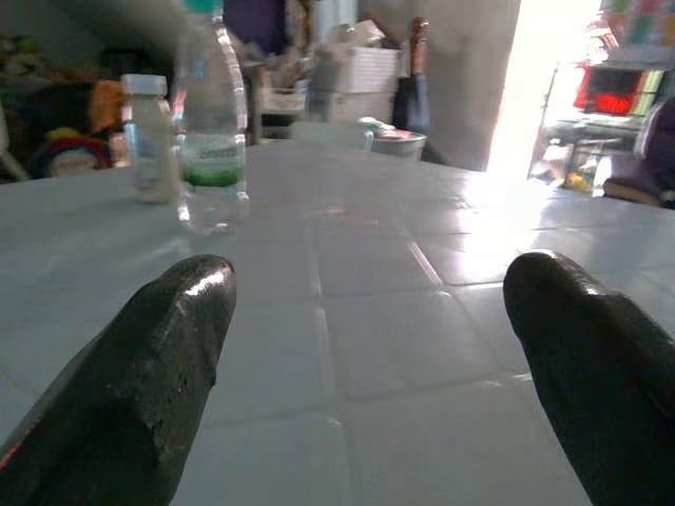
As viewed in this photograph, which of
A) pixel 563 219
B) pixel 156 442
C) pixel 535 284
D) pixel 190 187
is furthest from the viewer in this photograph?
pixel 563 219

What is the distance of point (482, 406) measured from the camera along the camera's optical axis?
0.770 ft

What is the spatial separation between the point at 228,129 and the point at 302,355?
23.5 cm

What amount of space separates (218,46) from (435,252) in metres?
0.278

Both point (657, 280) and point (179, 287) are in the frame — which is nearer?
point (179, 287)

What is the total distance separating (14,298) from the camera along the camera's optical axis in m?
0.305

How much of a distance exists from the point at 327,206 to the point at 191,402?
1.546 feet

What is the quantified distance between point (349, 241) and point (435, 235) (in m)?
0.102

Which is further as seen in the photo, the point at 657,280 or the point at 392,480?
the point at 657,280

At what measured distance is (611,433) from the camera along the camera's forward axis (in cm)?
6.7

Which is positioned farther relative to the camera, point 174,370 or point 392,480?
point 392,480

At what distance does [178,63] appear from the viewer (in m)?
0.386

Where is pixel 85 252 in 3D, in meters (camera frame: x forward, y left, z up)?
(0.379, 0.224, -0.003)

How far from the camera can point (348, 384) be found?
0.244 meters

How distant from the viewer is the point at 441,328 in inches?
11.94

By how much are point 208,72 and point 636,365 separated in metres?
0.391

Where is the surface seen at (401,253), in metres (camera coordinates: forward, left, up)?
(0.420, -0.063, -0.004)

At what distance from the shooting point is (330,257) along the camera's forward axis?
0.399m

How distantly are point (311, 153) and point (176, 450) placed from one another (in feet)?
2.588

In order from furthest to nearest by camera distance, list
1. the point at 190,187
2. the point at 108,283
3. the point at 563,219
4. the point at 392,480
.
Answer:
the point at 563,219, the point at 190,187, the point at 108,283, the point at 392,480

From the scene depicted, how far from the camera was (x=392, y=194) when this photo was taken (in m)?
0.609

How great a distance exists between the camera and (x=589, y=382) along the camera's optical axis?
7.2 centimetres

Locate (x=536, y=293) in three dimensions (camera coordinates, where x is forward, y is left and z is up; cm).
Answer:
(9.1, -4.2, -0.9)
